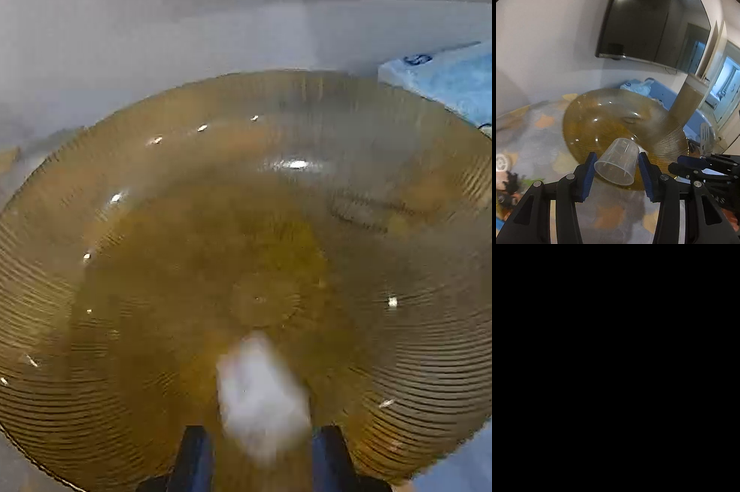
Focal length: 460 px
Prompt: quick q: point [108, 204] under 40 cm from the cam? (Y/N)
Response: Y

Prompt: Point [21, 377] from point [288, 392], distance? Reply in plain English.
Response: Just about 12.5 cm.

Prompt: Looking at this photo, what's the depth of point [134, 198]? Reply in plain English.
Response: Maybe 28.9 cm.

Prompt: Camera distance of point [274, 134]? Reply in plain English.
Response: It's about 29.2 cm away.

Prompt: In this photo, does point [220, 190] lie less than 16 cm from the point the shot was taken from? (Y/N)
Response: N

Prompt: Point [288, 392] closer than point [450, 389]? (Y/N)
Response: N

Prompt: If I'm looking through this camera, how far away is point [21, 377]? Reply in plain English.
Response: 18.5 cm or so.

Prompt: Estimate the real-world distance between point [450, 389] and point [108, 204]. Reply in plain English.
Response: About 22.0 cm, straight-line.

